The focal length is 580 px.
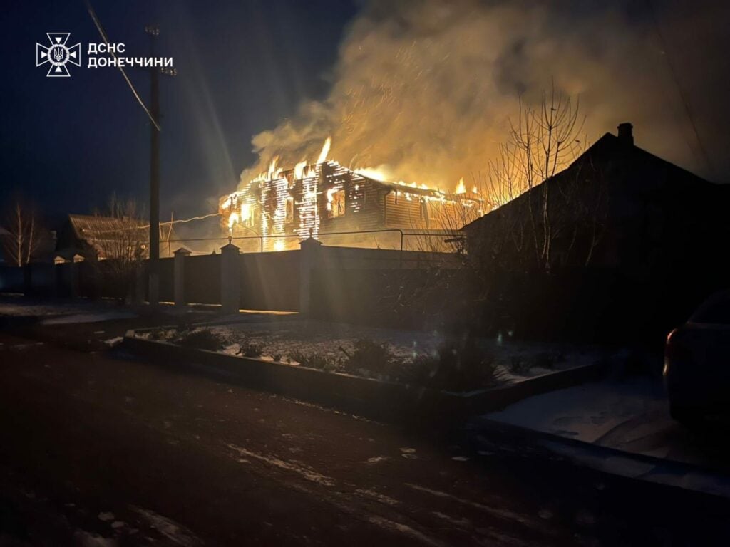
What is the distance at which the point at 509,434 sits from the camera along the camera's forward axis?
595 cm

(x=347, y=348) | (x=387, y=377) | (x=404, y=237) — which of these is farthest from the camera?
(x=404, y=237)

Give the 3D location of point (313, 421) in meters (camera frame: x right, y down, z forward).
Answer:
(-0.57, 1.62, 6.34)

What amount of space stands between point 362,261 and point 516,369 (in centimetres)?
1099

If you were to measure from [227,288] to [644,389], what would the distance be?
14170mm

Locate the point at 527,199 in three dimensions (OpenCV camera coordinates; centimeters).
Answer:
(342, -155, 1216)

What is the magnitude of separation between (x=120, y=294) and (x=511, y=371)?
20627 millimetres

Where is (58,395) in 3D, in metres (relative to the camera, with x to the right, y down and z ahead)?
(-3.93, 1.56, 7.39)

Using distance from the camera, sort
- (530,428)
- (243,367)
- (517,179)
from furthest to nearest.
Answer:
(517,179), (243,367), (530,428)

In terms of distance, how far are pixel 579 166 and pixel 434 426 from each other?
35.3ft

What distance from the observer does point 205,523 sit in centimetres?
367

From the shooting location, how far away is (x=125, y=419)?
20.6ft

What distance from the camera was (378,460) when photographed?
5.04 m

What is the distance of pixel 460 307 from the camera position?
11164 mm

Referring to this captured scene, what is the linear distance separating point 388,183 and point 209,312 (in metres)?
12.9

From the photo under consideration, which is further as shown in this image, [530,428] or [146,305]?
[146,305]

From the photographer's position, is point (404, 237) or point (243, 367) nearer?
point (243, 367)

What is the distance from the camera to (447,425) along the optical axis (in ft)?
20.6

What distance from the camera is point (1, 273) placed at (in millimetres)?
39906

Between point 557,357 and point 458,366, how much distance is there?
295 cm

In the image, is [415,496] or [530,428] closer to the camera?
[415,496]

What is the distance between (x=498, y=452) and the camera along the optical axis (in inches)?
209

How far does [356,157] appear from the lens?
32562 mm
